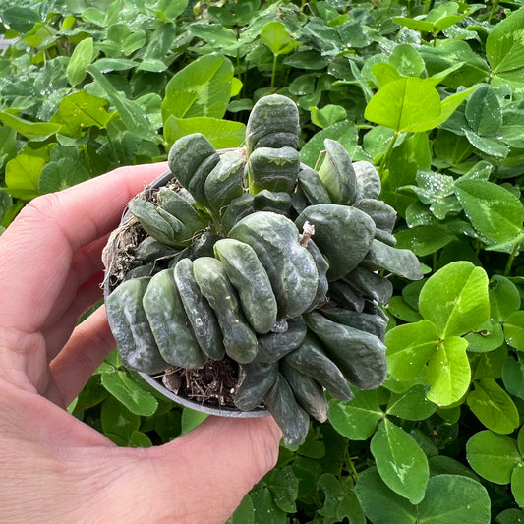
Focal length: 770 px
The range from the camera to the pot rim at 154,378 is 0.207 metres.
